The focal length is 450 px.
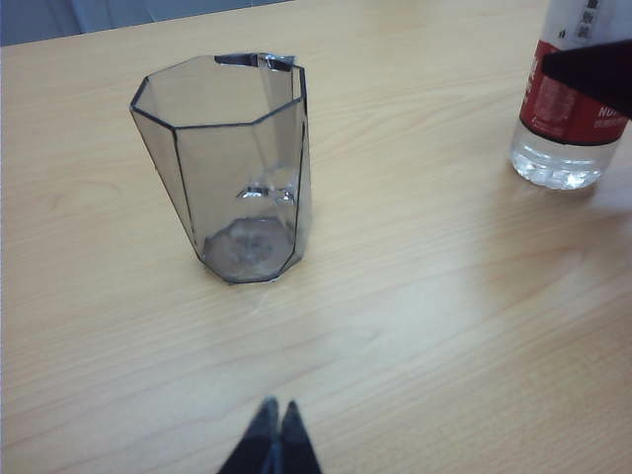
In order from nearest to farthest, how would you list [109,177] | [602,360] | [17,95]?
1. [602,360]
2. [109,177]
3. [17,95]

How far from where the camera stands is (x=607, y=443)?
181 mm

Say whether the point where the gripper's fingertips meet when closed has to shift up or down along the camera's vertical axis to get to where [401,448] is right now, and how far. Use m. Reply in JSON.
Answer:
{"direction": "down", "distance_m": 0.048}

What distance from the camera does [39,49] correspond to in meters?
0.536

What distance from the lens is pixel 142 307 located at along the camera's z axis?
0.242 m

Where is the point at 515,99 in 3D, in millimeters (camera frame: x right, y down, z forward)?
(173, -125, 407)

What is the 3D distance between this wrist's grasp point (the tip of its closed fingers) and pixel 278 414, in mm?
108

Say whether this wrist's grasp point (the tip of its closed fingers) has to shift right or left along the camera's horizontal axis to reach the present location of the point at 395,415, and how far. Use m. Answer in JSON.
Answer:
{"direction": "right", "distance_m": 0.040}

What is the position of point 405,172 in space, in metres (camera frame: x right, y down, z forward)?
(0.059, -0.048, 0.328)

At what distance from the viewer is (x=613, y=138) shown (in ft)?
0.908

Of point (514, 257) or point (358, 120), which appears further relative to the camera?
point (358, 120)

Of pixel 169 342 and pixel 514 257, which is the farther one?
pixel 514 257

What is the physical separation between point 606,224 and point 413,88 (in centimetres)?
22.2

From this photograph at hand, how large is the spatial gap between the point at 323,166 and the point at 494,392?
19.9 cm

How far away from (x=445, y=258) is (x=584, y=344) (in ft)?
0.264

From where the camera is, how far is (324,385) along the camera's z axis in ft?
0.670

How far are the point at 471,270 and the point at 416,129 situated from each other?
16.0cm

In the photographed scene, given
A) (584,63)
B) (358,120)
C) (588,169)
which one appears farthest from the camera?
(358,120)

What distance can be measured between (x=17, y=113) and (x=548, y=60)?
1.450 feet

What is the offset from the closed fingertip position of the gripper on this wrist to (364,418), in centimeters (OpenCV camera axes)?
(2.7, 3.9, 9.8)

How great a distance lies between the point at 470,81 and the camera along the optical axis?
438 millimetres

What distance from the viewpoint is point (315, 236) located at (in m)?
0.279

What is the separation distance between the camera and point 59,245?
0.280m

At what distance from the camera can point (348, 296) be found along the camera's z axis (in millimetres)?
243

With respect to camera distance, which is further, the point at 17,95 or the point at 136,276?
the point at 17,95

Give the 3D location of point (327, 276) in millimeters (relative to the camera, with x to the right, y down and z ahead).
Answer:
(2, 22, 254)

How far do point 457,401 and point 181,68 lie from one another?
0.665 ft
